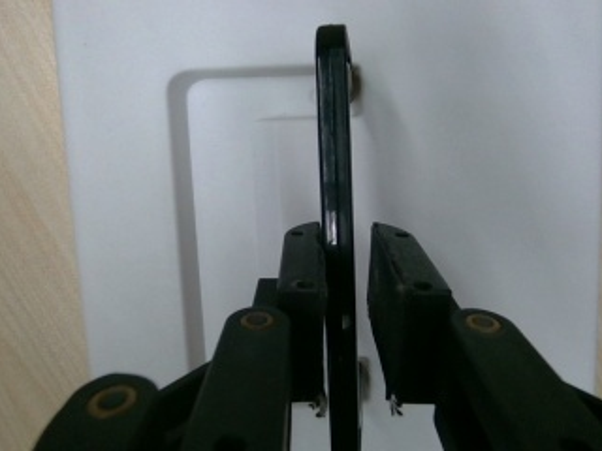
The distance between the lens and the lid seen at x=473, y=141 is 0.157 metres.
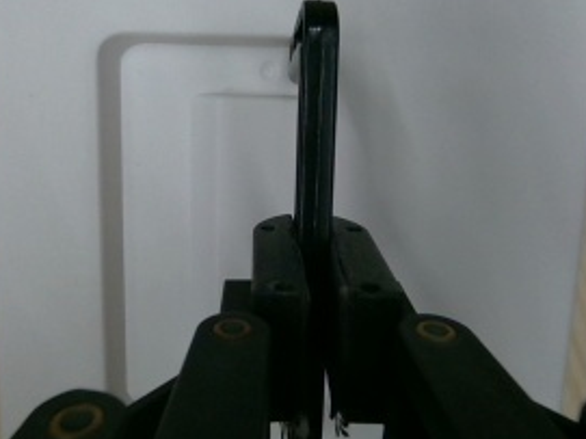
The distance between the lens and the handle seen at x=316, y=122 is 0.088 metres.
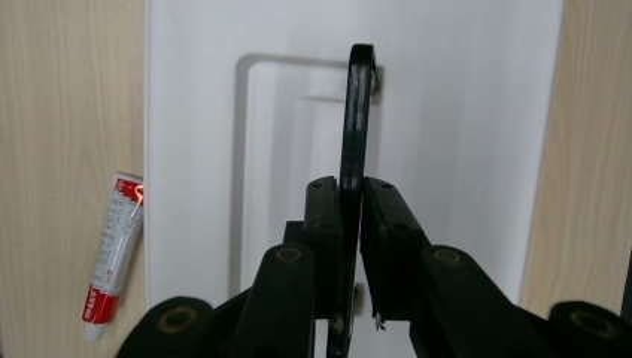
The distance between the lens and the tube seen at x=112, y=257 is 0.251 metres.
